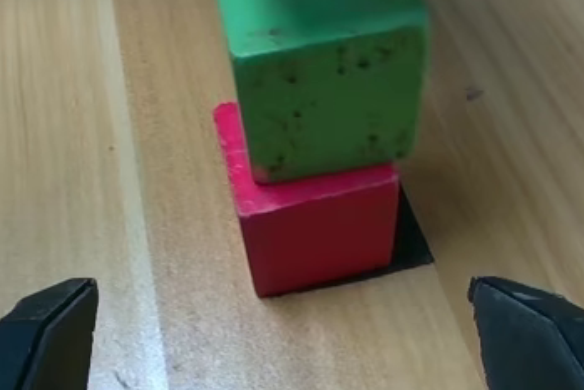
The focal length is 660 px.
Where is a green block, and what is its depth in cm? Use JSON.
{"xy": [322, 7], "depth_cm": 13.0}
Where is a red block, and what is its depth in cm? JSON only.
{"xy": [315, 230], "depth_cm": 16.4}
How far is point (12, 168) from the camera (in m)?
0.228
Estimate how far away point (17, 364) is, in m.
0.089
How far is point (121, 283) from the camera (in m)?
0.195
